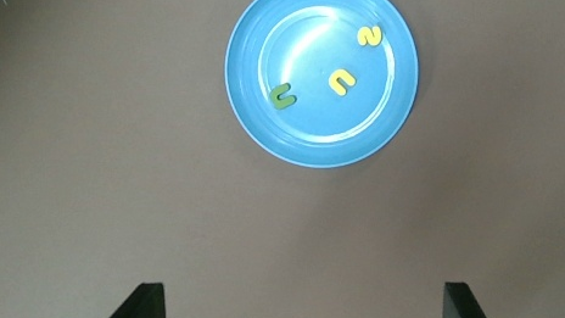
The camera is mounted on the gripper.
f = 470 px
Query: What is the projected distance from the fingertips to the blue plate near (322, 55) along the approach direction? Measure in inches. Just the number.
Result: 13.5
Query: If the jaws kept going straight ahead, would they pass within 2 in of the blue plate? Write 1 for yes and 0 for no.
Result: 0
